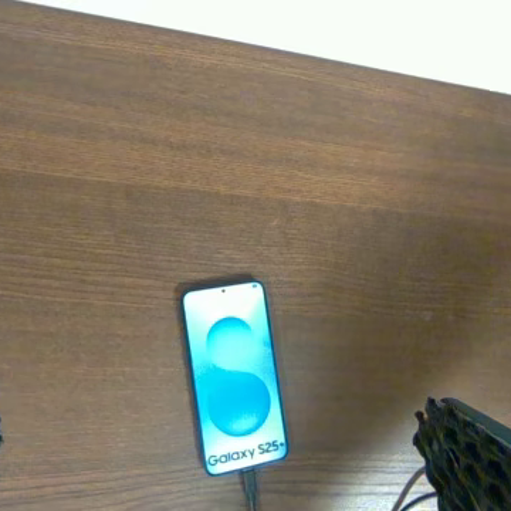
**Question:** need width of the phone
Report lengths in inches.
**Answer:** 3.0

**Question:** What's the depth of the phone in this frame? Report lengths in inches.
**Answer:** 15.7

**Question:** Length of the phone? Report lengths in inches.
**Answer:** 6.1

